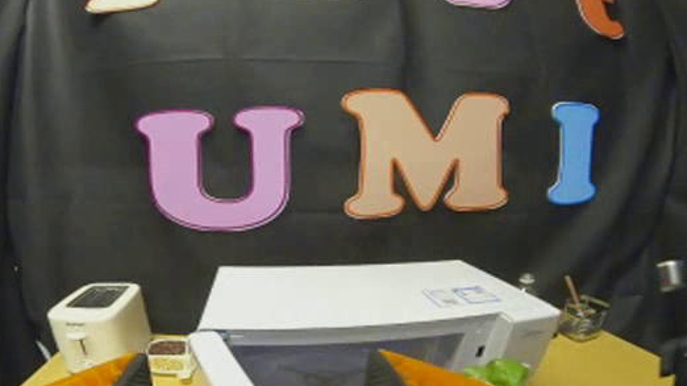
Measure how far point [53, 150] and the microwave at [373, 314] are from each other. Give it in centimeters.

Approximately 65.7cm.

Of the two, point [399, 99] and the microwave at [373, 314], which one is farther back?

Probably point [399, 99].

i need the depth for the white toaster at [99, 324]
Give it in centimeters.

52.0cm.

How far is point [400, 138] from me, looking through this camera (centimeters)?

Roughly 78.1cm from the viewpoint.

Is point [53, 91] more distant from the camera than 100cm?

no

Estimate how far from the lens point [486, 75] is. Give it in centimeters.

I'd estimate 80.9cm.

Give an estimate of the distance between point [400, 138] and the white toaster at [99, 324]. Give it in centimeters.

Just about 63.4cm.

